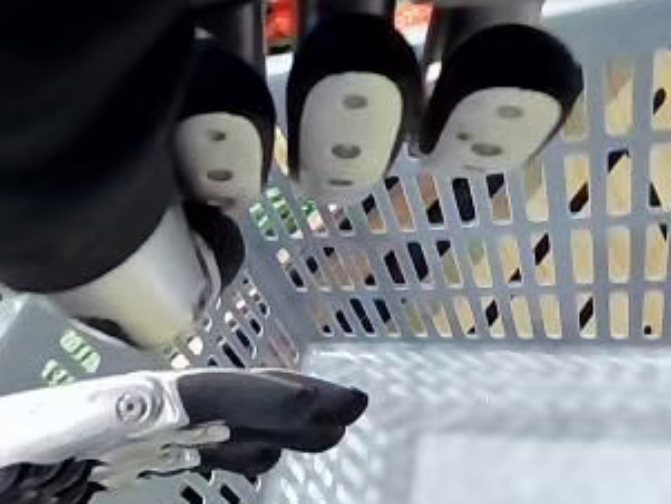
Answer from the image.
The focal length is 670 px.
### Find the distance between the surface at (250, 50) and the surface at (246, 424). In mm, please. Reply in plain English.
Between the surface at (250, 50) and the surface at (246, 424), the distance is 147 mm.

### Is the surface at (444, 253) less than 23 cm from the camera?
Nope

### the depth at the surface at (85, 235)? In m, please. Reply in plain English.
The camera sees the surface at (85, 235) at a depth of 0.075 m.

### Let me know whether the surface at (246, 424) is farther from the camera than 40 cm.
Nope

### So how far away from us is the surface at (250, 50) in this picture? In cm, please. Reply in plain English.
The distance from the camera to the surface at (250, 50) is 9.5 cm.

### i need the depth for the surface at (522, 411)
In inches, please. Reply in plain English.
The camera sees the surface at (522, 411) at a depth of 14.8 in.

